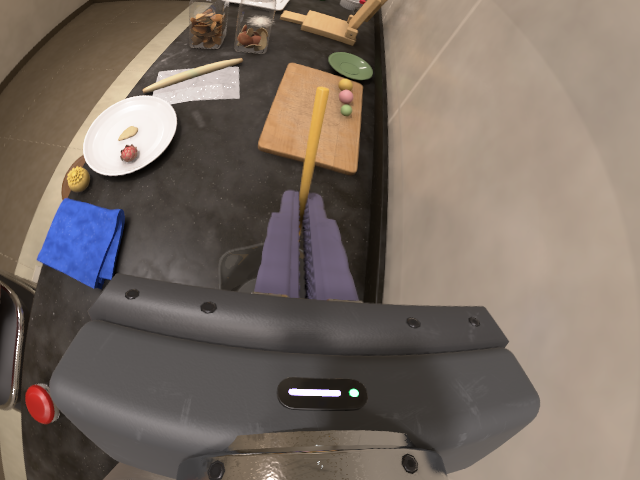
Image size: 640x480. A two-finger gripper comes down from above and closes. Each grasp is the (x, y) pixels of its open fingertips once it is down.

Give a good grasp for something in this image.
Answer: [[235, 41], [269, 44]]

